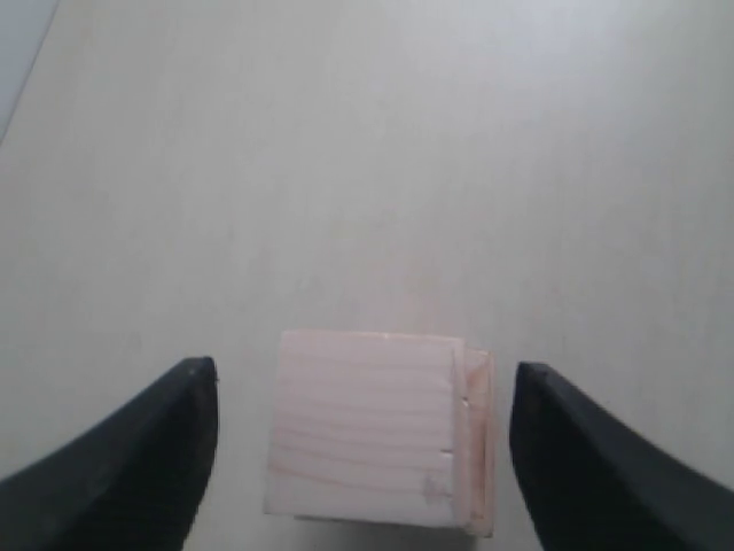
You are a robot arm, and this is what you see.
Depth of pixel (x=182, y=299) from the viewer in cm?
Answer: Around 38.7 centimetres
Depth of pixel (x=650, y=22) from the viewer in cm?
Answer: Around 40.9 centimetres
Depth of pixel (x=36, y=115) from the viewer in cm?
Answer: Around 45.5 centimetres
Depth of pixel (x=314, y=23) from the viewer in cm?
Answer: Around 44.9 centimetres
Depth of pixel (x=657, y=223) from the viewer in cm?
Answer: Around 36.1 centimetres
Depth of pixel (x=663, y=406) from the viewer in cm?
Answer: Around 32.6 centimetres
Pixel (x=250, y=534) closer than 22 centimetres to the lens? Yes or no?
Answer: No
